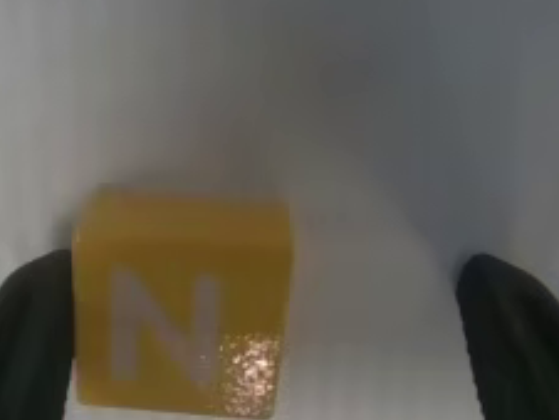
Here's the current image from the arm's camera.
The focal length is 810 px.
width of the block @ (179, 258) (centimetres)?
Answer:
3.2
